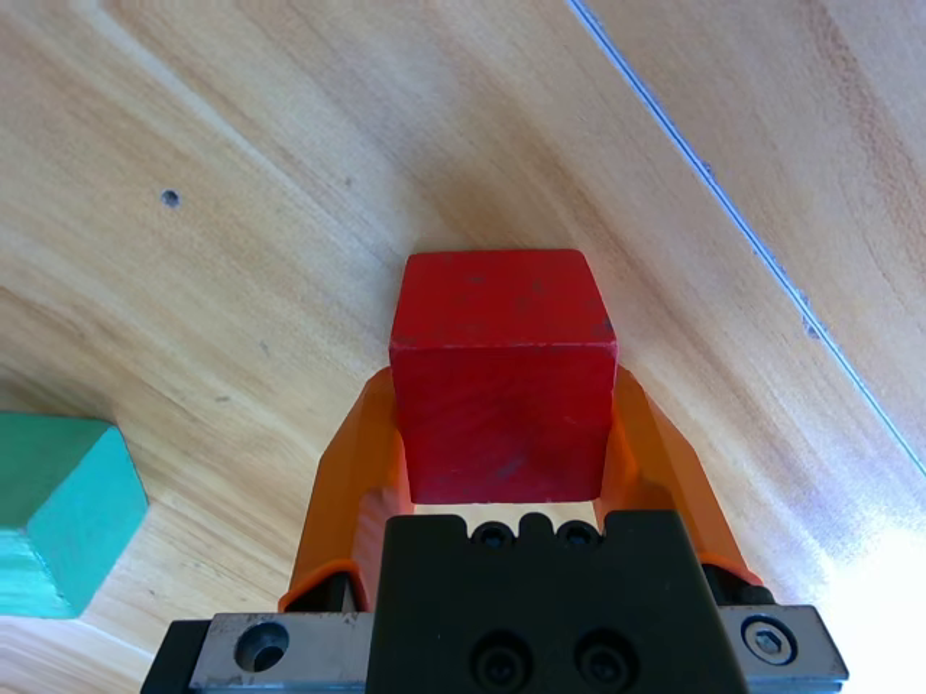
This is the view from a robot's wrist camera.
Query: After turning the image 90 degrees counterclockwise, is the small matte red cube at x=502, y=347 above or below the teal-green cube at x=73, y=492?
Result: Above.
Query: If the teal-green cube at x=73, y=492 slid sideways at a constant speed, which way, left or right, would get it out of the photo sooner?
Result: Left.
Query: Suppose a leash fixed at the camera lets a toy go as far as the small matte red cube at x=502, y=347 at most. Could the toy get to the teal-green cube at x=73, y=492?
Result: No.
Query: Sorting the teal-green cube at x=73, y=492 and the small matte red cube at x=502, y=347 by pixel row counted from the top, largest first, which ends up first in the list: the small matte red cube at x=502, y=347 or the teal-green cube at x=73, y=492?
Result: The teal-green cube.
